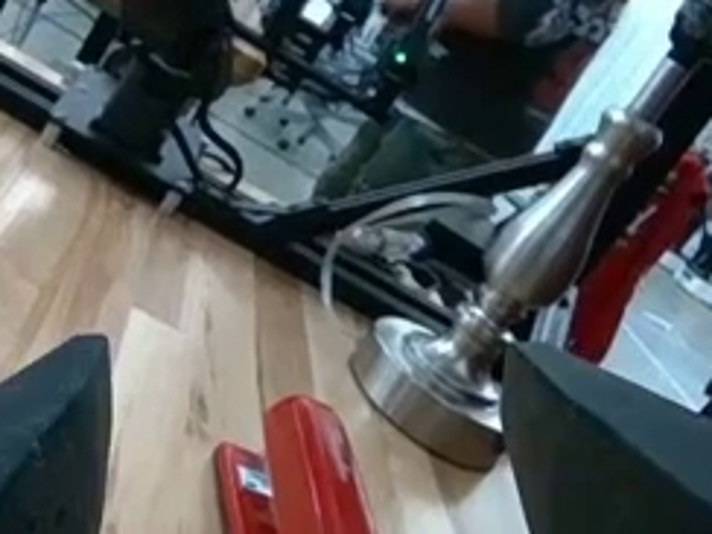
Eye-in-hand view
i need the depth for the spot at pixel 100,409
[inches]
about 3.8 inches
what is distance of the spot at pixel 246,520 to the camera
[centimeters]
about 43.3 centimeters
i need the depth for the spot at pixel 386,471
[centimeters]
about 59.7 centimeters
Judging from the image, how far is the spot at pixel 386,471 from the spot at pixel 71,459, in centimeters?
about 52.5 centimeters
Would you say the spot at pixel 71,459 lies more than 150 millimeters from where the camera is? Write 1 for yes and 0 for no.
0
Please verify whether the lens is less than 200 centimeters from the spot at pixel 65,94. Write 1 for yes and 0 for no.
1
